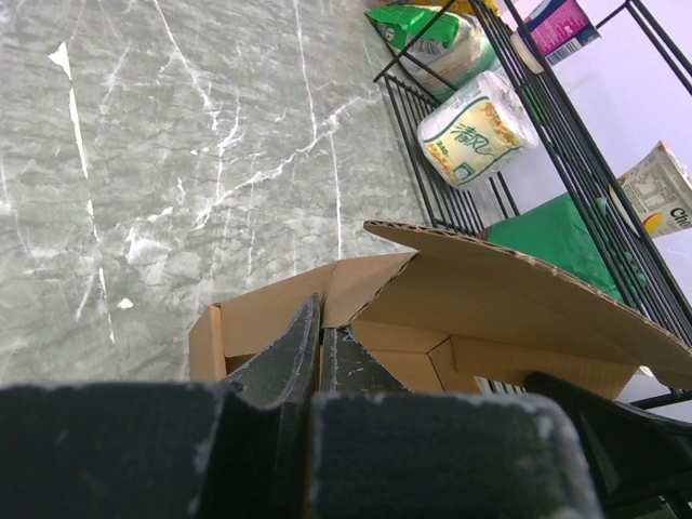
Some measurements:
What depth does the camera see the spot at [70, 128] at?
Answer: Roughly 23.6 centimeters from the viewpoint.
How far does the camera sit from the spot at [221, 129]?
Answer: Depth: 31.3 centimeters.
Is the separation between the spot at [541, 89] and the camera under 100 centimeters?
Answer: Yes
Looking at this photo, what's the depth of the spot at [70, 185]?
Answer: Its depth is about 22.1 centimeters.
